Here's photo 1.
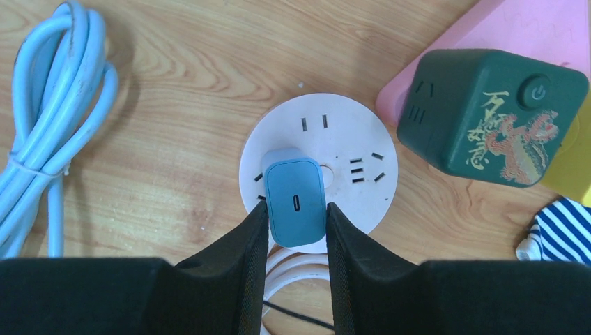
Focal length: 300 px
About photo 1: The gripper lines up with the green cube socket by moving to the right.
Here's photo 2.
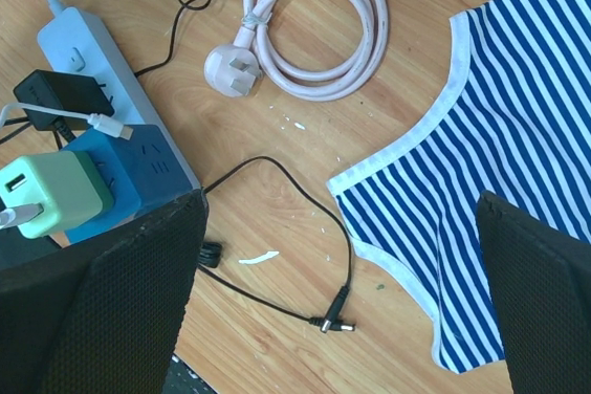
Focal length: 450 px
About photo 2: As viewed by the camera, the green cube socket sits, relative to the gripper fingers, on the left.
